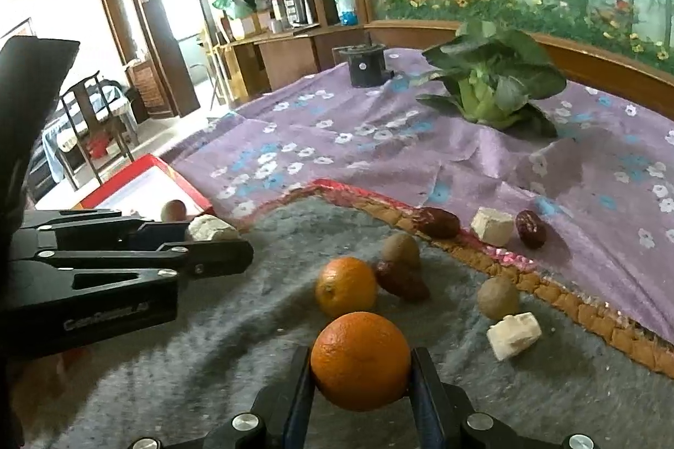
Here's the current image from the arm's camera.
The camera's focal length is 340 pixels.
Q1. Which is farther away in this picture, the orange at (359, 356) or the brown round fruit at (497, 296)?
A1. Between the orange at (359, 356) and the brown round fruit at (497, 296), the object deeper in the scene is the brown round fruit.

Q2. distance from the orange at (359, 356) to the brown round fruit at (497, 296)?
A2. Going straight from the orange at (359, 356) to the brown round fruit at (497, 296) covers 0.089 meters.

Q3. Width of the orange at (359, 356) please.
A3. The orange at (359, 356) is roughly 0.031 meters across.

